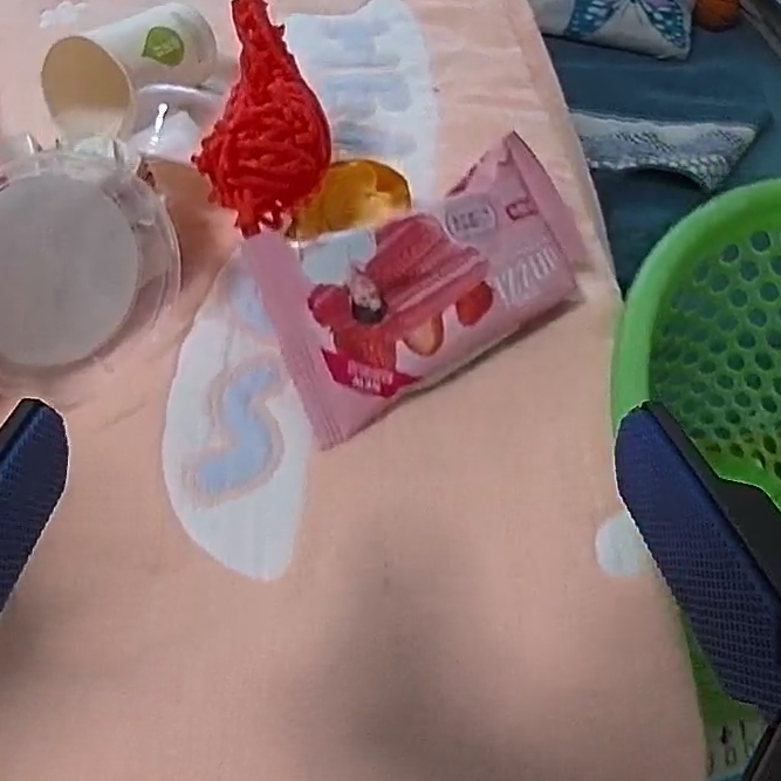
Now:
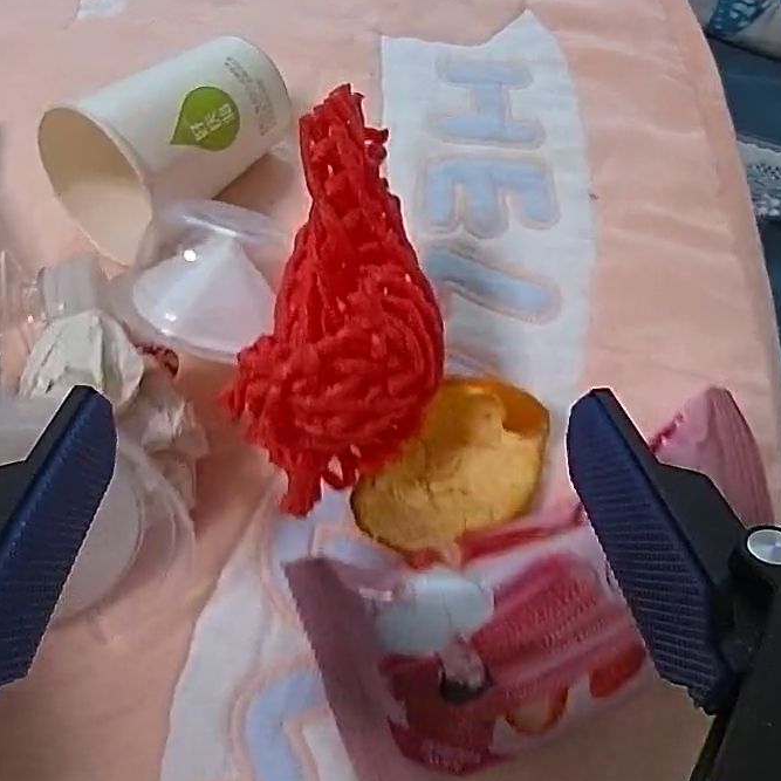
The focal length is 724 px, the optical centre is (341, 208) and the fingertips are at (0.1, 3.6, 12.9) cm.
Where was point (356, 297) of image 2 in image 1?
[272, 87]
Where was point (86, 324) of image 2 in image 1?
[100, 139]
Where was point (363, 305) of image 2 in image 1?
[277, 92]
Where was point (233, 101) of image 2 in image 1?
[179, 36]
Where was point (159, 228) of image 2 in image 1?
[136, 110]
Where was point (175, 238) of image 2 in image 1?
[147, 116]
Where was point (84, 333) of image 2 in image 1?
[100, 143]
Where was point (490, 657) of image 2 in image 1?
[381, 285]
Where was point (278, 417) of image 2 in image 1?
[229, 159]
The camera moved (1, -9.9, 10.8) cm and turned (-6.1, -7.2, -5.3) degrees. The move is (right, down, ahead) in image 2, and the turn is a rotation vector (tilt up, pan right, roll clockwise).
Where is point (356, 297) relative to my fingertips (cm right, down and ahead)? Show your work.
Same point in image 1: (272, 87)
Lens distortion: small
With the camera's turn undone = (272, 87) rotated by (6.1, 7.2, 5.3) degrees = (378, 5)
Disparity in y = 5 − 297 = -292 px
Pixels from centre = 5 − 208 = -203 px
Depth = (focal length × move down − pixels from centre × move ahead) ÷ disparity = (724 × (-9.9) − (-203) × 10.8) ÷ (-292) = (-7167.6 − (-2192.4)) ÷ (-292) = -4975.2 ÷ (-292) = 17.0 cm
Right of the camera = (x − centre x) × depth ÷ focal length = (356 − 341) × 17.0 ÷ 724 = 0.4 cm
Down from the camera = (y − centre y) × depth ÷ focal length = (297 − 208) × 17.0 ÷ 724 = 2.1 cm
Offset = (right, down, depth) − fingertips = (0.4, 2.1, 17.0) − (0.1, 3.6, 12.9) = (0.3, -1.5, 4.1) cm
Would the fingertips close on that exact spot? no
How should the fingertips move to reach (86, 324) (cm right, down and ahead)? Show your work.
Same point in image 1: (100, 139)
Lens distortion: small
With the camera's turn undone = (100, 139) rotated by (6.1, 7.2, 5.3) degrees = (205, 46)
Disparity in y = 46 − 324 = -278 px
Pixels from centre = 46 − 208 = -162 px
Depth = (focal length × move down − pixels from centre × move ahead) ÷ disparity = (724 × (-9.9) − (-162) × 10.8) ÷ (-278) = (-7167.6 − (-1749.6)) ÷ (-278) = -5418 ÷ (-278) = 19.5 cm
Right of the camera ≈ -7.3 cm
Down from the camera ≈ 3.3 cm
Offset = (right, down, depth) − fingertips = (-7.3, 3.3, 19.5) − (0.1, 3.6, 12.9) = (-7.4, -0.3, 6.6) cm
Would the fingertips close on that exact spot? no
